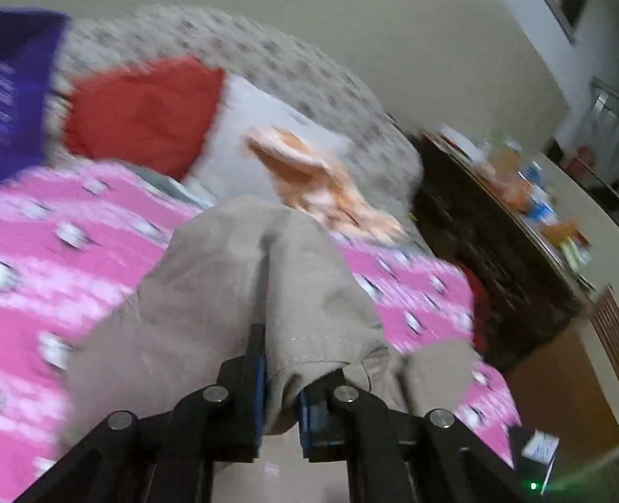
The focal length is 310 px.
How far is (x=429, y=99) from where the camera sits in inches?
46.64

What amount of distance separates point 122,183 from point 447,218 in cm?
110.2

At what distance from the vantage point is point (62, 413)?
0.201m

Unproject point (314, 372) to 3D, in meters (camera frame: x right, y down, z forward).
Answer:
(0.002, 0.034, 0.084)

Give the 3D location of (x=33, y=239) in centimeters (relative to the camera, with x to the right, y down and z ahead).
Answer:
(-32.2, -1.5, 26.0)

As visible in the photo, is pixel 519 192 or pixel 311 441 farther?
pixel 519 192

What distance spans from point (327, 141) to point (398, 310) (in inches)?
20.21

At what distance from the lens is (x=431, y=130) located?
4.293 feet

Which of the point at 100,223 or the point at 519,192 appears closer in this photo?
the point at 100,223

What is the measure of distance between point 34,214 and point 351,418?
1.506ft

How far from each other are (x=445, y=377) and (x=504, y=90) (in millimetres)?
1481

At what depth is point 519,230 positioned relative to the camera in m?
0.863

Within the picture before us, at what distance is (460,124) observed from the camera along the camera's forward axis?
1.313m

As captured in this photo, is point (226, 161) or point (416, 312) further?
point (226, 161)

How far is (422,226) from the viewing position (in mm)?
1226

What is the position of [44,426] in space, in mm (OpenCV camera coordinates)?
(-248, 170, 180)

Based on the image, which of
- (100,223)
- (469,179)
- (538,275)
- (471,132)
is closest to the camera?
(100,223)

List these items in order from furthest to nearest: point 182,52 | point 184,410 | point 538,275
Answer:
point 538,275
point 182,52
point 184,410

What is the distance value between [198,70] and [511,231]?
1.055m

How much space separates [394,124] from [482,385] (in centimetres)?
89.8

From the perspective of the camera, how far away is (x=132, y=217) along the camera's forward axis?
1.221 ft

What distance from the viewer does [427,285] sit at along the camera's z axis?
694mm

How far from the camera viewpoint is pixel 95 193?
1.225 feet
